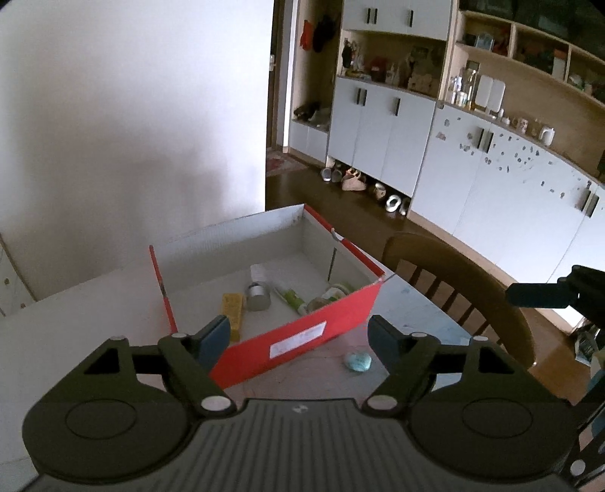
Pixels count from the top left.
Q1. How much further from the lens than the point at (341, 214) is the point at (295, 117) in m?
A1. 0.70 metres

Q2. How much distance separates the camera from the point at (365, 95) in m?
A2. 2.06 metres

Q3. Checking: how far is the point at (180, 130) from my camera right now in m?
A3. 1.00 metres

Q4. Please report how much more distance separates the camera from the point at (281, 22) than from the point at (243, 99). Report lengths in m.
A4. 1.19 metres

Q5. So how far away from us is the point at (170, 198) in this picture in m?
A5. 1.14 metres

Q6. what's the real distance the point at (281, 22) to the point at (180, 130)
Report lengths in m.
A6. 2.35 metres

